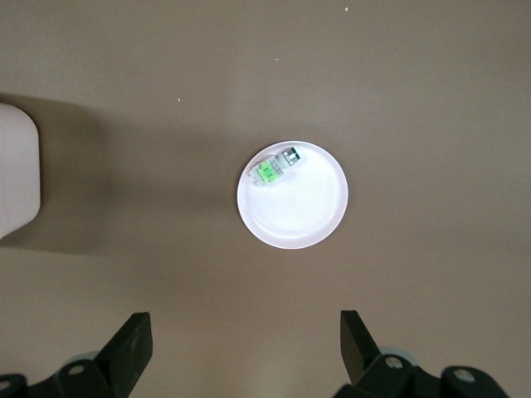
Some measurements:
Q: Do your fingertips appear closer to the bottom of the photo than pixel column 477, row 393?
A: No.
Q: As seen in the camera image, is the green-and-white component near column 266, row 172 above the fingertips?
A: Yes.
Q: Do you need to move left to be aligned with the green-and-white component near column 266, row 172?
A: no
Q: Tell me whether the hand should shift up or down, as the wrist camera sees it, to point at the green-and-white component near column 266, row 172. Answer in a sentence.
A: Head up to aim at the green-and-white component near column 266, row 172.
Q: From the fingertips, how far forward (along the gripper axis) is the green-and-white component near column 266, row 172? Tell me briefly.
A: About 36 cm.
